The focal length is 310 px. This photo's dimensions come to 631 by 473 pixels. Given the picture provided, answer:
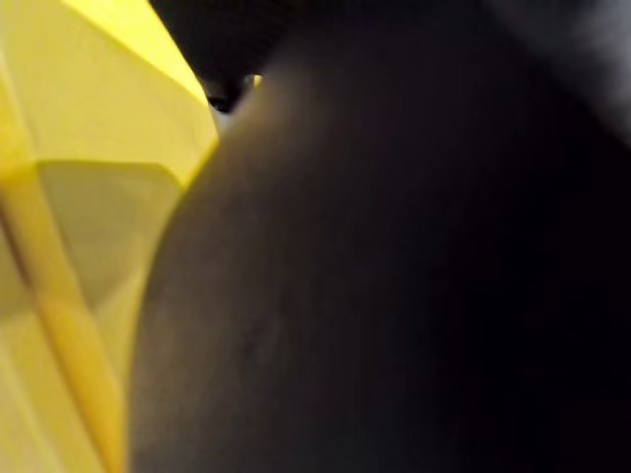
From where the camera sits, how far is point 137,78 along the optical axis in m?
0.062

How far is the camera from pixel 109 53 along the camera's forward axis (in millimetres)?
59

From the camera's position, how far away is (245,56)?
7.0cm

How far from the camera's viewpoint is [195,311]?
8.3 cm

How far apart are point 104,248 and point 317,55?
90 millimetres

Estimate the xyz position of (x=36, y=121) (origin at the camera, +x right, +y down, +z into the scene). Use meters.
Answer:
(-0.048, -0.023, 0.051)

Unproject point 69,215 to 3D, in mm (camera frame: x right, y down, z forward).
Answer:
(-50, -8, 61)

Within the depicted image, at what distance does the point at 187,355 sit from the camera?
0.252ft

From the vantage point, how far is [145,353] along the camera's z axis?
10.1 centimetres

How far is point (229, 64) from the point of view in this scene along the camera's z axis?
7.2 centimetres

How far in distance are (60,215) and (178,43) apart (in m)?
0.045

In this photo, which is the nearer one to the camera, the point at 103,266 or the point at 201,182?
the point at 201,182

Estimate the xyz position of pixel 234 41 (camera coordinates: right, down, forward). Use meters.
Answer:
(-0.020, -0.048, 0.069)

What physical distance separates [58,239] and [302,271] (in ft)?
0.166

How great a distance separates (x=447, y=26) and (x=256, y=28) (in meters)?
0.041

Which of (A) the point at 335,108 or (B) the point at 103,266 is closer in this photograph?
(A) the point at 335,108

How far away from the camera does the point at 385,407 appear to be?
3.9 cm

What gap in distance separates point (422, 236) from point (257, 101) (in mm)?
44

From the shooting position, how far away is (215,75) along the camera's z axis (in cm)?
7.3

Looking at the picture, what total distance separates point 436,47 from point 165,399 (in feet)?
0.354
